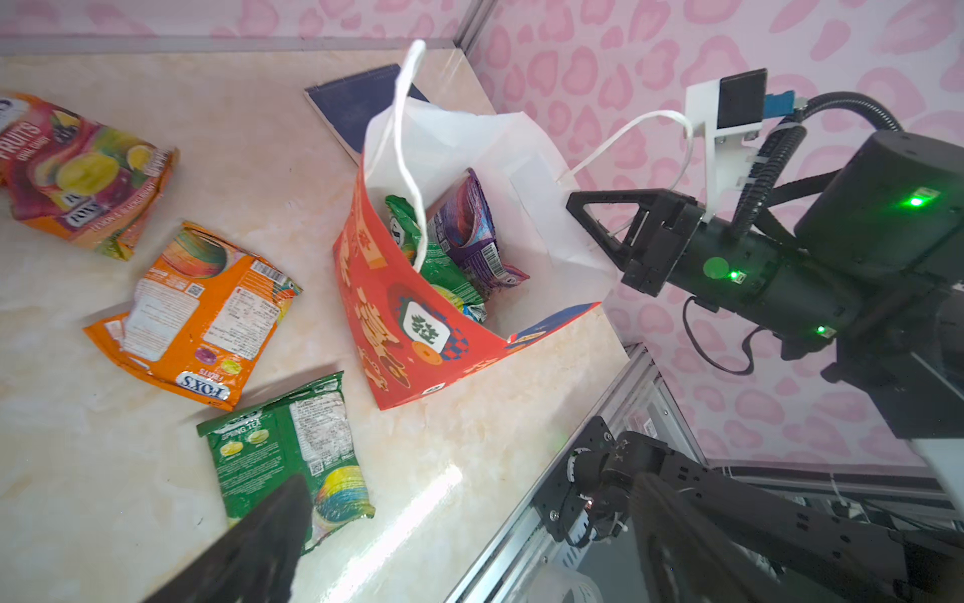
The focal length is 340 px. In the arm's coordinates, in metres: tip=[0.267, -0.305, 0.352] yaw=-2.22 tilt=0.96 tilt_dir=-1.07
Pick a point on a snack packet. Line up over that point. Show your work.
Snack packet: pixel (212, 298)
Where the gripper would land: (311, 459)
Gap right in the picture ≈ -0.114 m
Gap up in the picture ≈ 0.143 m
Picture right, in the arm's axes = (cos(yaw), sin(yaw)) = (cos(-2.22), sin(-2.22)) = (-0.605, -0.797)
Picture up, in the arm's axes = (-sin(yaw), cos(yaw)) = (0.797, -0.605)
Move = gap right · picture right + gap up · picture up = -0.114 · (-0.605, -0.797) + 0.143 · (0.797, -0.605) = (0.183, 0.004) m
Target = tip + move = (0.267, -0.305) + (0.183, 0.004) = (0.450, -0.301) m
Distance to move = √(0.183² + 0.004²) = 0.183 m
Lined up before the move (within 0.02 m)? 0.183 ≥ 0.02, so no
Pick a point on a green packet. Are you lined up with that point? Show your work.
Green packet: pixel (279, 438)
Where the gripper would land: (311, 459)
Gap right in the picture ≈ -0.031 m
Gap up in the picture ≈ 0.019 m
Picture right, in the arm's axes = (cos(yaw), sin(yaw)) = (cos(-2.22), sin(-2.22)) = (-0.605, -0.797)
Picture up, in the arm's axes = (-sin(yaw), cos(yaw)) = (0.797, -0.605)
Move = gap right · picture right + gap up · picture up = -0.031 · (-0.605, -0.797) + 0.019 · (0.797, -0.605) = (0.034, 0.013) m
Target = tip + move = (0.267, -0.305) + (0.034, 0.013) = (0.301, -0.292) m
Distance to move = √(0.034² + 0.013²) = 0.036 m
Lined up (within 0.02 m)? 0.036 ≥ 0.02, so no
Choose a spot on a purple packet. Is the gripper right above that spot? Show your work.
Purple packet: pixel (463, 231)
Where the gripper would land: (311, 459)
Gap right in the picture ≈ 0.105 m
Gap up in the picture ≈ 0.215 m
Picture right, in the arm's axes = (cos(yaw), sin(yaw)) = (cos(-2.22), sin(-2.22)) = (-0.605, -0.797)
Picture up, in the arm's axes = (-sin(yaw), cos(yaw)) = (0.797, -0.605)
Move = gap right · picture right + gap up · picture up = 0.105 · (-0.605, -0.797) + 0.215 · (0.797, -0.605) = (0.108, -0.214) m
Target = tip + move = (0.267, -0.305) + (0.108, -0.214) = (0.375, -0.519) m
Distance to move = √(0.108² + (-0.214)²) = 0.240 m
Lined up (within 0.02 m)? 0.240 ≥ 0.02, so no
